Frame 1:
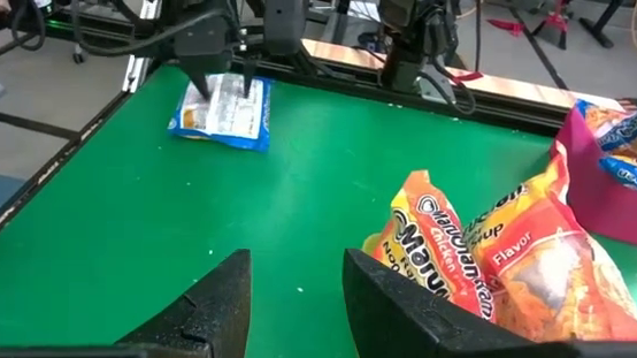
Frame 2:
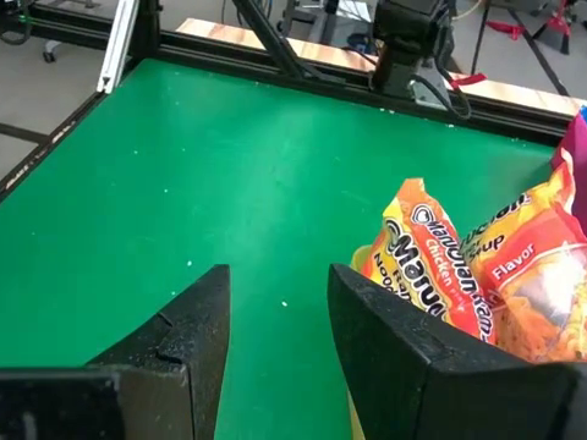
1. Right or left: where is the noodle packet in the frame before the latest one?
Right.
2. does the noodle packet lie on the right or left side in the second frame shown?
Right.
